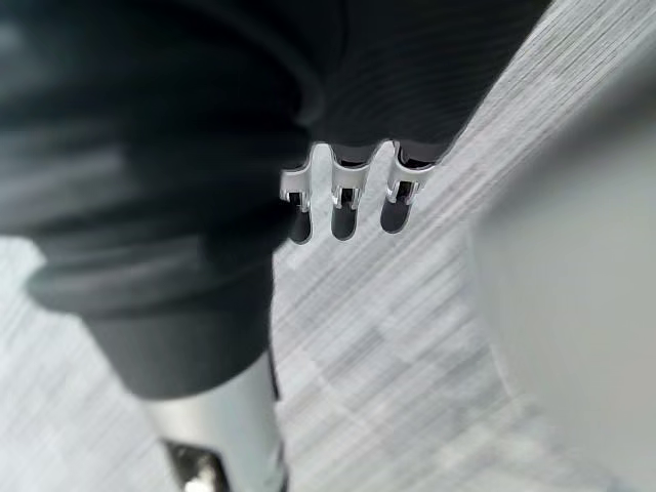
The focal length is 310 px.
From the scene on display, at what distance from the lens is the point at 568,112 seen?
50.3 cm

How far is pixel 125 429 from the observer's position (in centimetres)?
93.1

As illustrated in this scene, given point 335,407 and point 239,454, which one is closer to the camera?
point 239,454

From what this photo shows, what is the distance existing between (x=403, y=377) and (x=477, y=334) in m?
0.15

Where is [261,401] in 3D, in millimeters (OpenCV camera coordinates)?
(-13, 32, 71)

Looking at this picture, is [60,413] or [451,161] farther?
[60,413]

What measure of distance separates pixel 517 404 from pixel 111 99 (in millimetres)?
619

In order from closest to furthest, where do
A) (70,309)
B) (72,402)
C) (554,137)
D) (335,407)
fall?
(70,309)
(554,137)
(335,407)
(72,402)

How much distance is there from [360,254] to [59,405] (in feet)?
4.09

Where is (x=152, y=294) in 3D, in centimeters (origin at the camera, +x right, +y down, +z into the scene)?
(-2.8, 0.6, 5.3)

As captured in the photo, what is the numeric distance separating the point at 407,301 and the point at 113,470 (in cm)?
103.4

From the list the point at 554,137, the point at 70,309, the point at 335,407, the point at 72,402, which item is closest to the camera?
the point at 70,309

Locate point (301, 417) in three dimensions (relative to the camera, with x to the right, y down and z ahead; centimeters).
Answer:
(-3.9, 34.0, 66.8)

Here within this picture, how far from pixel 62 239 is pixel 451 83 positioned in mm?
79

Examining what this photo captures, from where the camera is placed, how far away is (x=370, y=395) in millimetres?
605

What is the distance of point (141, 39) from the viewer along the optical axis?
3.7 centimetres

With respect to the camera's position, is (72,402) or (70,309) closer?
(70,309)

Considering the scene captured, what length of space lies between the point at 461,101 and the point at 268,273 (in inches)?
2.39

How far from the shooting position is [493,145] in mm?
546

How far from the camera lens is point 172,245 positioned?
0.05 meters

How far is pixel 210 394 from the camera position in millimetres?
63

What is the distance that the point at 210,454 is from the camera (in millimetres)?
66

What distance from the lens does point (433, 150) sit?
4.47 inches
